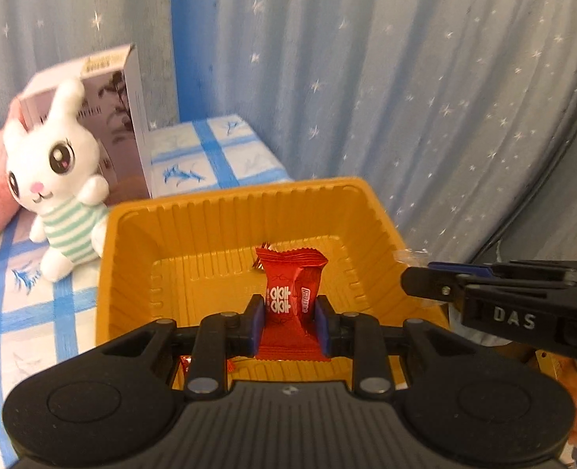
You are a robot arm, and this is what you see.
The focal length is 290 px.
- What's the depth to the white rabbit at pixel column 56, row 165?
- 0.203m.
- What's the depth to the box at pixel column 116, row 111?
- 0.259m.
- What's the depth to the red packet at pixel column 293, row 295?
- 0.143m.
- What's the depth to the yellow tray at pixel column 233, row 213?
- 0.293m.
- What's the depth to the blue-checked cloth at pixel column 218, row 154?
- 0.441m.
